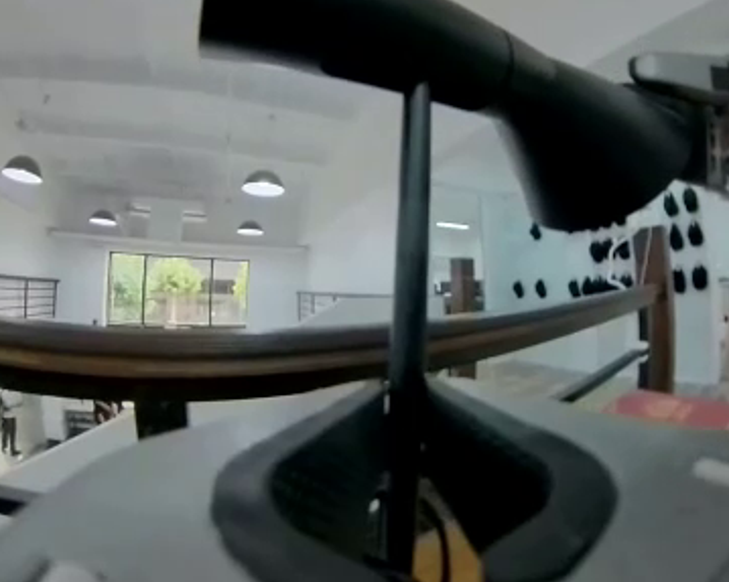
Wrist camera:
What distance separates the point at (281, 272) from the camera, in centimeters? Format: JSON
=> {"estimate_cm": 648.0}
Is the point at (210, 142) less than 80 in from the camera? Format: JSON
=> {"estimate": false}
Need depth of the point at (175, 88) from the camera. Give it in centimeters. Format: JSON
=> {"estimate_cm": 337.1}
